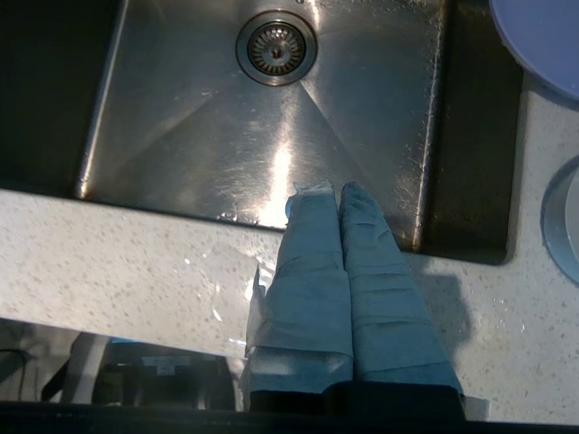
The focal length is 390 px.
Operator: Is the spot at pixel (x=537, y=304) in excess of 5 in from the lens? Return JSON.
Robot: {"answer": true}
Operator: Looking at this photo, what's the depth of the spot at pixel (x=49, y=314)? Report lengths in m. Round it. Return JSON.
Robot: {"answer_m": 0.30}
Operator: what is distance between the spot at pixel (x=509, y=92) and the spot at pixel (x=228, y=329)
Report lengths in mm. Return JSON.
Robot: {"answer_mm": 313}
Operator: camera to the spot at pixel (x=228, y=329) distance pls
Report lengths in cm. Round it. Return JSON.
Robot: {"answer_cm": 29}
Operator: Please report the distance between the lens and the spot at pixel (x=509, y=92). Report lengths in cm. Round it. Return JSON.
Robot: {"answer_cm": 34}
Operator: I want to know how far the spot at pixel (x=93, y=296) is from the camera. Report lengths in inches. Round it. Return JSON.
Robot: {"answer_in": 12}
